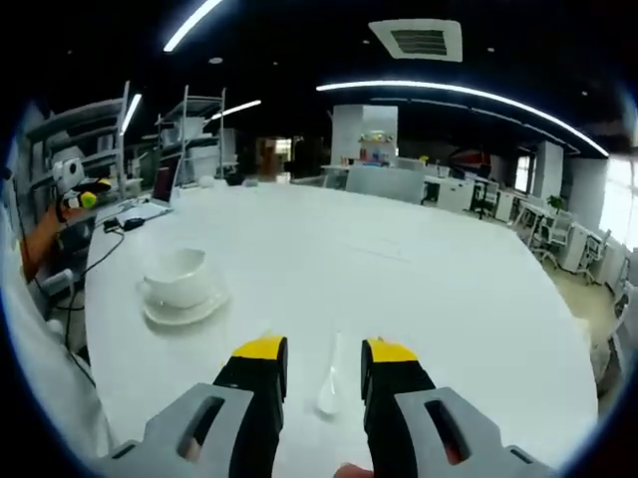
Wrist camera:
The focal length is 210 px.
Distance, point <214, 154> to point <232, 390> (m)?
Around 2.957 metres, point to point.
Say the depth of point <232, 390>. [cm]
5.6 centimetres, roughly.
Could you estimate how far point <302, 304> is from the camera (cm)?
Approximately 29.6 centimetres.
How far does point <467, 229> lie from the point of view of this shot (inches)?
Estimated at 25.7 inches.
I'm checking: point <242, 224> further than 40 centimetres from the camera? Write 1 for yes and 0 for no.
1
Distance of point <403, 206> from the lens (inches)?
Depth: 35.0 inches.
